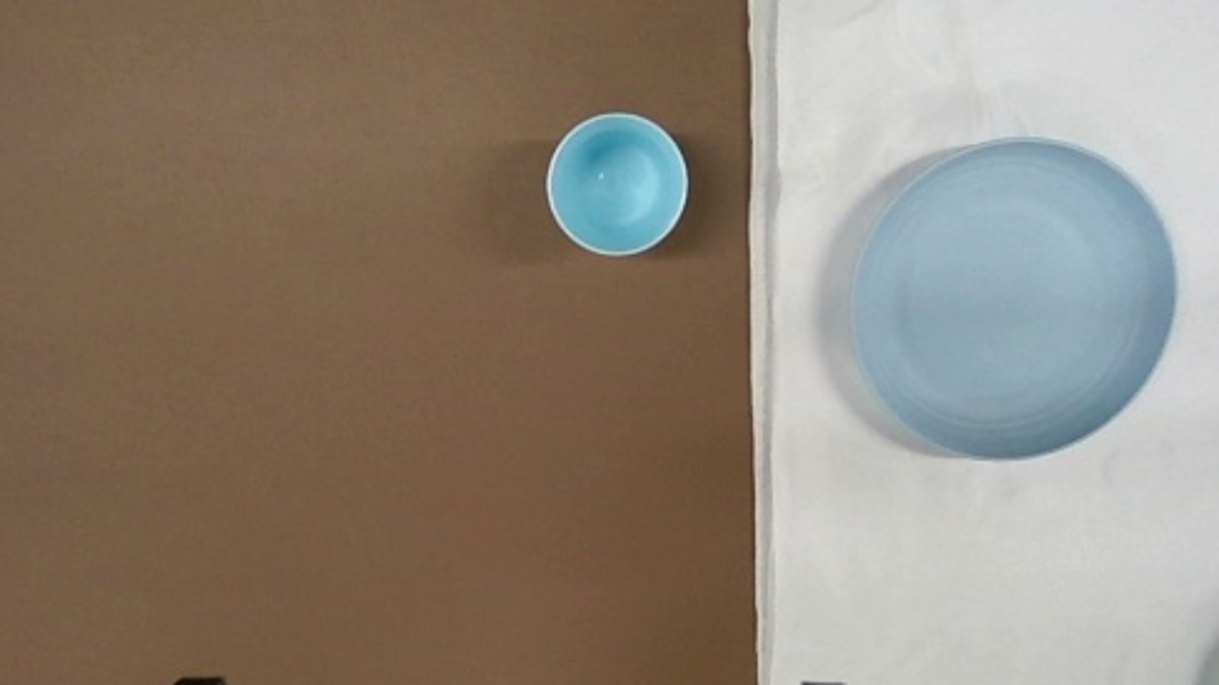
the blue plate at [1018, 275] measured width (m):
0.195
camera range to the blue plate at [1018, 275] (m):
0.598
